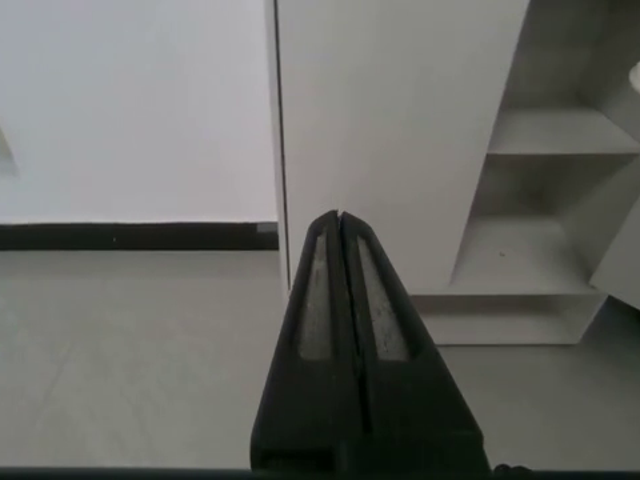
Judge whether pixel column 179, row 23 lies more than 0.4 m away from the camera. yes
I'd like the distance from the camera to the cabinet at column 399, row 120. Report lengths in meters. Depth: 0.543 m.
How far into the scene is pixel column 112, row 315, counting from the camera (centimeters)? Maybe 85.4 cm.
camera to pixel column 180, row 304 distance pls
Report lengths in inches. 34.5 in, roughly.
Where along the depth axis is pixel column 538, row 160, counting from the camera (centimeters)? Around 87.6 cm.
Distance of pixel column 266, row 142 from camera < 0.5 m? no
